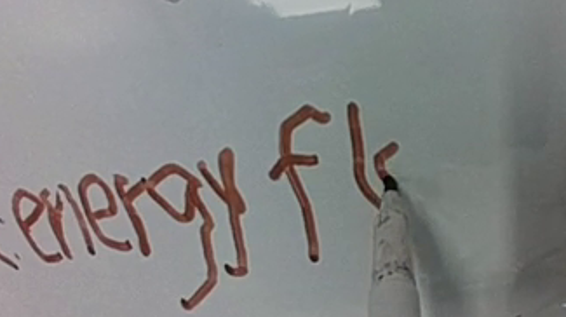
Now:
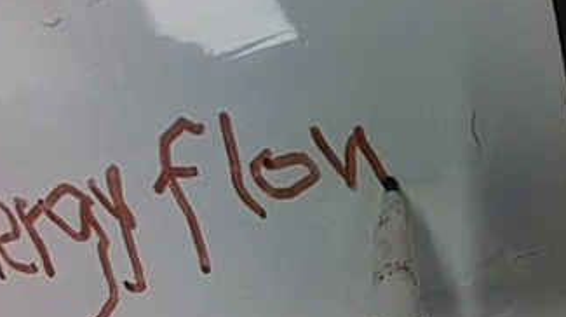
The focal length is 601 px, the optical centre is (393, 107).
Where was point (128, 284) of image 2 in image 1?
[228, 268]
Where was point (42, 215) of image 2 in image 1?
[143, 193]
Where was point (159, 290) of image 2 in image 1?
[261, 275]
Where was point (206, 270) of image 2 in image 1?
[314, 259]
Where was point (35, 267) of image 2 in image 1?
[129, 245]
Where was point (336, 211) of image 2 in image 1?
[453, 206]
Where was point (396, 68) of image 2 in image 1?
[533, 69]
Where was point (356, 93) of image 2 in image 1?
[491, 90]
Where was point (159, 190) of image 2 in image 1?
[274, 177]
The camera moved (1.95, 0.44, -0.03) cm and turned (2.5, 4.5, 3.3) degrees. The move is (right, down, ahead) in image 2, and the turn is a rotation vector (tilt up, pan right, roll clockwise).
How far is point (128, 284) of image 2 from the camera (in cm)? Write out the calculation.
Same point in image 1: (228, 268)
Lens distortion: too large to triangulate
Depth by eye ≈ 15.2 cm
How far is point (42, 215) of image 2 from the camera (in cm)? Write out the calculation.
Same point in image 1: (143, 193)
Lens distortion: too large to triangulate
Depth by eye ≈ 14.6 cm
